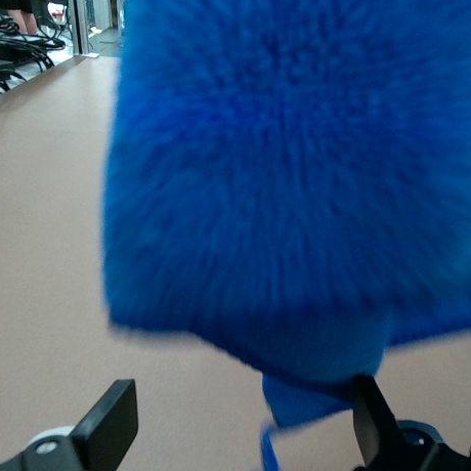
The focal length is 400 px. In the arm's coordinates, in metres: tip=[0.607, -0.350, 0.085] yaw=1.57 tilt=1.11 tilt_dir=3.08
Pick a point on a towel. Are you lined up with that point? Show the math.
Towel: at (319, 163)
Where the gripper would land if it went straight down: below the picture
Error right in the picture: about 0.009 m
Error up in the picture: about -0.029 m, ignoring height (the point only appears above the landing spot because of the viewpoint)
Picture right, in the arm's axes = (cos(yaw), sin(yaw)) = (cos(1.57), sin(1.57)) = (0.001, 1.000)
Picture up, in the arm's axes = (-sin(yaw), cos(yaw)) = (-1.000, 0.001)
Move = error right * picture right + error up * picture up = 0.009 * (0.001, 1.000) + (-0.029) * (-1.000, 0.001) = (0.029, 0.009) m
Target = tip + move = (0.607, -0.350) + (0.029, 0.009) = (0.636, -0.341) m
Distance to move = sqrt(0.029^2 + 0.009^2) = 0.030 m
Lined up (within 0.02 m)? 0.030 >= 0.02, so no
